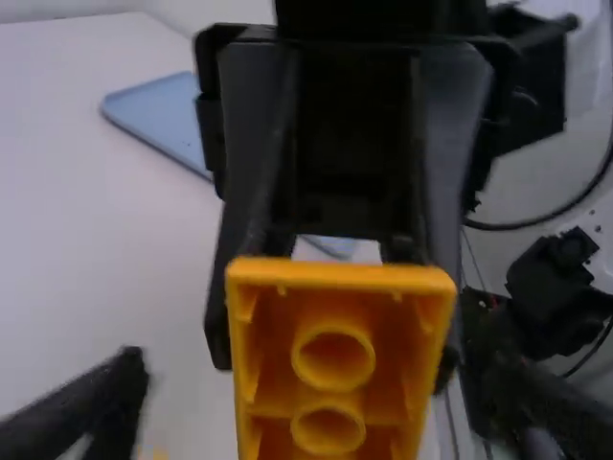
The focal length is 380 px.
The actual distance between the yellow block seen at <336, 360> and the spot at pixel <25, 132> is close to 44.7 cm.
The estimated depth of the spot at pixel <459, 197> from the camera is 7.7 cm.
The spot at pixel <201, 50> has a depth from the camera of 11.9 cm.
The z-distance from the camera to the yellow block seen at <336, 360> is 5.5 cm.
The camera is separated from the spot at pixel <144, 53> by 64.0 cm.
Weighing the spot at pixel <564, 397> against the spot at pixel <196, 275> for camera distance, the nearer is the spot at pixel <564, 397>.
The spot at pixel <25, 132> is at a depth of 37.0 cm.
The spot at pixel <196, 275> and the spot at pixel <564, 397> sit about 32.9 cm from each other.
